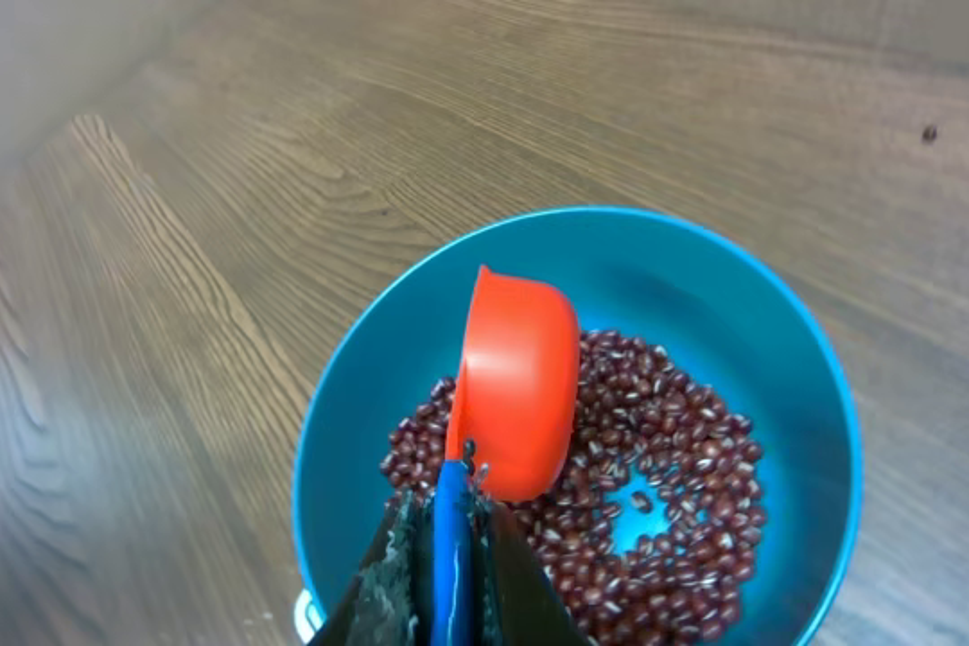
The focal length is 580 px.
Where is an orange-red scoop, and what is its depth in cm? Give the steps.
Pixel: (512, 413)
Endpoints: (459, 377), (575, 398)
Size in pixels = √((575 - 459)² + (398 - 377)²) = 118 px
Actual size ≈ 3.0 cm
Depth = focal length × actual size / size in pixels = 580 × 3.0 / 118 = 14.7 cm
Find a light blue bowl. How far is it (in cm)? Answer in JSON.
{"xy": [659, 280], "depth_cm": 21.9}
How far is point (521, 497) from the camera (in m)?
0.155
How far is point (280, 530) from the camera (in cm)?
30.5
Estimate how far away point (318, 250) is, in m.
0.417
